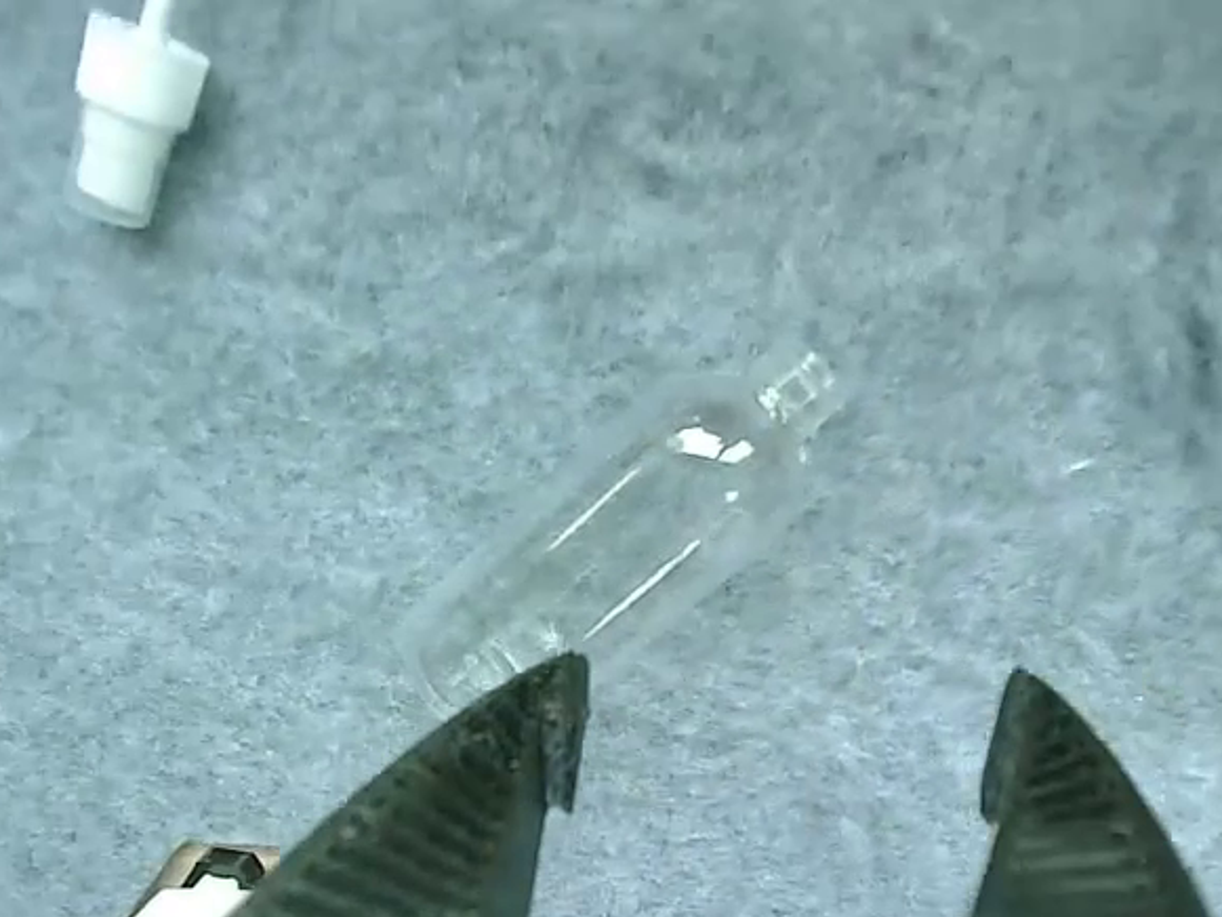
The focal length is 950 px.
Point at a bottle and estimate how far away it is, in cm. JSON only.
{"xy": [680, 495], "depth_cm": 22.3}
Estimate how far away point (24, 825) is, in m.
0.272
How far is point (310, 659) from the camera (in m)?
0.246
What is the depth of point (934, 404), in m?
0.211
